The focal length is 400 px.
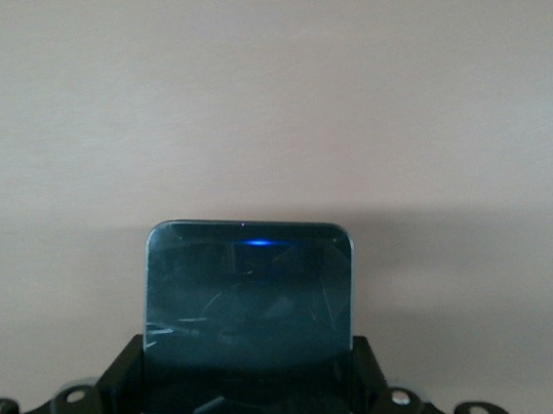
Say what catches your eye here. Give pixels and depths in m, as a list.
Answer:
- black phone (247, 314): 0.142 m

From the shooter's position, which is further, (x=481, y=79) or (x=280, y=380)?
(x=481, y=79)

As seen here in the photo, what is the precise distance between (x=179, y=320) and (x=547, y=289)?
7.53 inches

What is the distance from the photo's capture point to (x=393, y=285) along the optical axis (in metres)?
0.21

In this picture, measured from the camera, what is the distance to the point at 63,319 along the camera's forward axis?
20.6 cm

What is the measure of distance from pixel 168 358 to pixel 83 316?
0.299 ft

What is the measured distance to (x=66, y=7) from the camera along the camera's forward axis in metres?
0.20

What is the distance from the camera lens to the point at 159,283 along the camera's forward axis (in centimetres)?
14.2

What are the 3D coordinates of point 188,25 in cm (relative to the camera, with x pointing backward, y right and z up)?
(-20.0, -4.5, 9.2)

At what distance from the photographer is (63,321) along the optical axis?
20.6 centimetres

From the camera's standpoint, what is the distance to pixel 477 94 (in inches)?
8.00

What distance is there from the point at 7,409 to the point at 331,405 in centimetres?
9.8

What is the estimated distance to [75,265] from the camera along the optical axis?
0.20m

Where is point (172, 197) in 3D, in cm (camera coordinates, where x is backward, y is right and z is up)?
(-20.4, -5.3, 0.5)

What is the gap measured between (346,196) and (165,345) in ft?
0.37

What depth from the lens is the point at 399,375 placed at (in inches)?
8.25

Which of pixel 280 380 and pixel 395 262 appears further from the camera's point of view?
pixel 395 262

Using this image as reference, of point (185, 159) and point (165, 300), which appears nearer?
point (165, 300)
